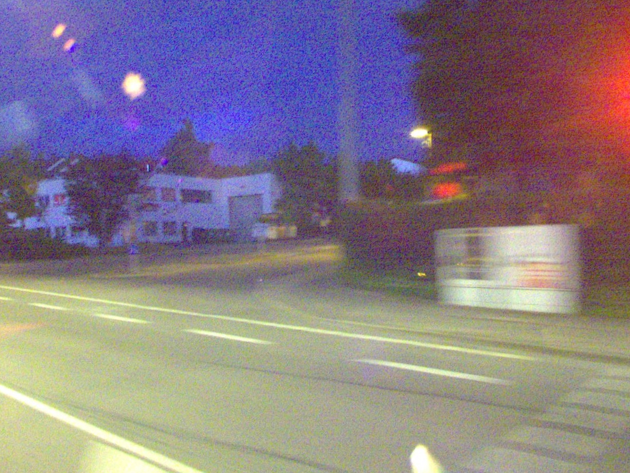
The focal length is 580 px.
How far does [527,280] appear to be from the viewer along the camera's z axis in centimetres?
1073

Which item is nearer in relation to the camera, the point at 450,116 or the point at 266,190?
the point at 450,116

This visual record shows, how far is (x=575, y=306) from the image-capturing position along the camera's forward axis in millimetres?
10459

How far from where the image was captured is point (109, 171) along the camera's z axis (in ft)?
112

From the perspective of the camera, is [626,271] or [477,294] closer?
[626,271]

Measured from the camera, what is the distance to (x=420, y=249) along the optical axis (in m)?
13.2

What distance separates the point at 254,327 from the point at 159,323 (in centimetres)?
180

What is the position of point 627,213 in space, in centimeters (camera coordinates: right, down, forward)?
(492, -36, 1018)

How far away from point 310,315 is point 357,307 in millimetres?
1041

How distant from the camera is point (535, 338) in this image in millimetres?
8423

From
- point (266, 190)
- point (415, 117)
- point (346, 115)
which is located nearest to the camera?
point (346, 115)

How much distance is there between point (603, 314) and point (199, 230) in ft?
164

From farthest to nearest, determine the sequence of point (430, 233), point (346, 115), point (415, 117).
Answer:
point (415, 117), point (346, 115), point (430, 233)

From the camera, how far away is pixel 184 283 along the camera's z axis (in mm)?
19076

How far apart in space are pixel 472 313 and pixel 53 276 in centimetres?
1841

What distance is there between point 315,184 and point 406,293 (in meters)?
44.7

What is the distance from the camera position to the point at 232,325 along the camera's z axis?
10235mm

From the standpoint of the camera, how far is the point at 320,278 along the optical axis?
18.0 metres

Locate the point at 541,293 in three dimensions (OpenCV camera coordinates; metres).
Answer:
(3.79, 0.94, 10.61)

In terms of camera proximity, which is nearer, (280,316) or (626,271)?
(626,271)

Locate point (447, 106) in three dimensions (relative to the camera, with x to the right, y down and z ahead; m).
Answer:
(4.49, -4.36, 21.12)

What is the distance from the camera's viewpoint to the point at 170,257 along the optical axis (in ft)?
118

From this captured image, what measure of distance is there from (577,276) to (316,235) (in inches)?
2043
